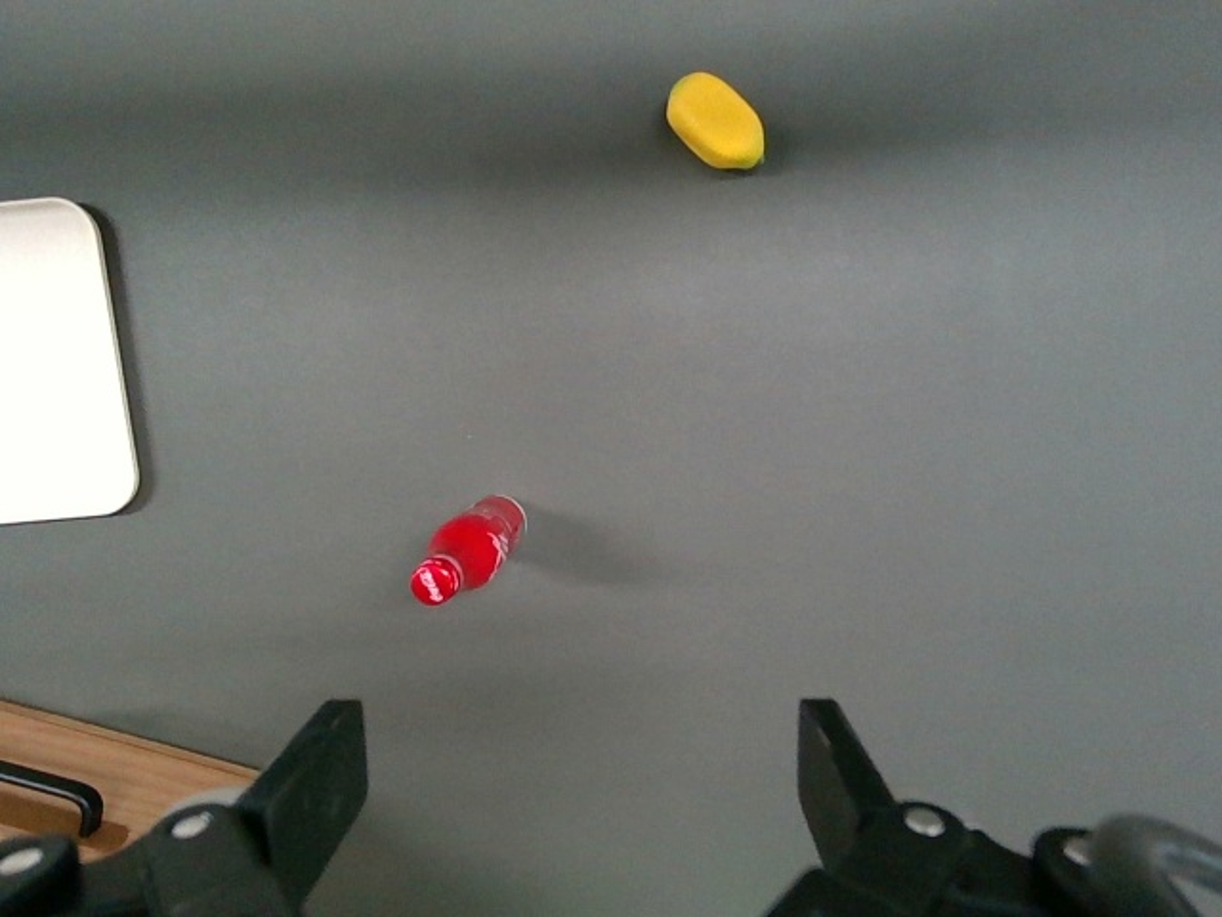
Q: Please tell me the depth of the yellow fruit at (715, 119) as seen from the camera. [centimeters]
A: 53.3
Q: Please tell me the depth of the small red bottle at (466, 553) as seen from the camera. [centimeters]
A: 49.1
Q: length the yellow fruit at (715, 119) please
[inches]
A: 3.2
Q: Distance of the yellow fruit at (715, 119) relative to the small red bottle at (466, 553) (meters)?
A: 0.345
